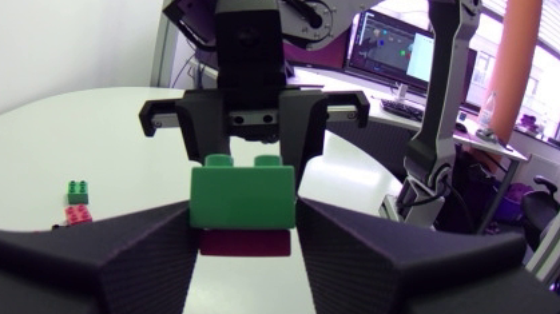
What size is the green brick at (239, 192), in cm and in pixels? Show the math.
Physical span ≈ 3.1 cm
Edges: (191, 192), (294, 192)
Apparent span = 294 − 191 = 103 px
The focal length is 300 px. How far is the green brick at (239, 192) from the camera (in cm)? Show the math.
Distance from the camera = focal length × physical span / apparent span = 300 × 3.1 / 103 = 9.0 cm
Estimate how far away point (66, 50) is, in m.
0.778
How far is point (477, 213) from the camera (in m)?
1.486
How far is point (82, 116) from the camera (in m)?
0.657
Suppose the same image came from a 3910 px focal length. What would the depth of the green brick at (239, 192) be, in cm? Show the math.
Distance from the camera = focal length × physical span / apparent span = 3910 × 3.1 / 103 = 117.7 cm
